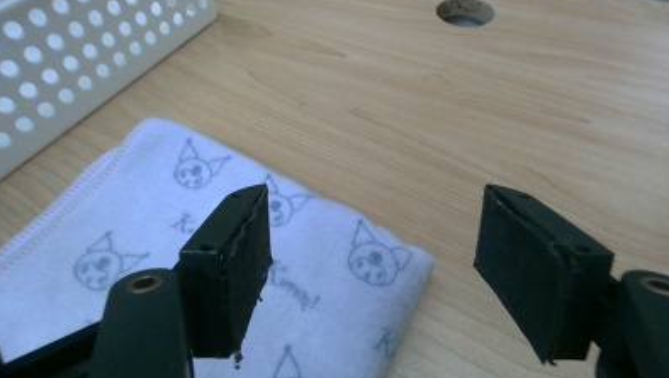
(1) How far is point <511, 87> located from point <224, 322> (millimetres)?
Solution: 251
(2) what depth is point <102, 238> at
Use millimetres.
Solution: 171
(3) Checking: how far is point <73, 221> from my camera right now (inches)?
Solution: 6.9
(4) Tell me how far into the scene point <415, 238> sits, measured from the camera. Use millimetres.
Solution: 189
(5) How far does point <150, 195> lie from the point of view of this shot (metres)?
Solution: 0.183
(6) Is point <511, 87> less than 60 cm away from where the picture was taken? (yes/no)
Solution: yes
